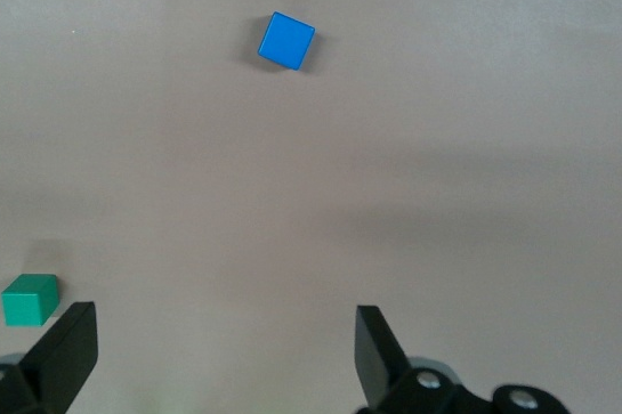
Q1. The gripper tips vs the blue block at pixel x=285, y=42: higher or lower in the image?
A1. Lower.

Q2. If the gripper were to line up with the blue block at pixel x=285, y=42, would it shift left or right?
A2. Right.

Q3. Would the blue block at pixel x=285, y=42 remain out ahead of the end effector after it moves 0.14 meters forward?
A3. Yep.

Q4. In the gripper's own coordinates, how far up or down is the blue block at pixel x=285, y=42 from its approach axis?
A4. 0.146 meters up.

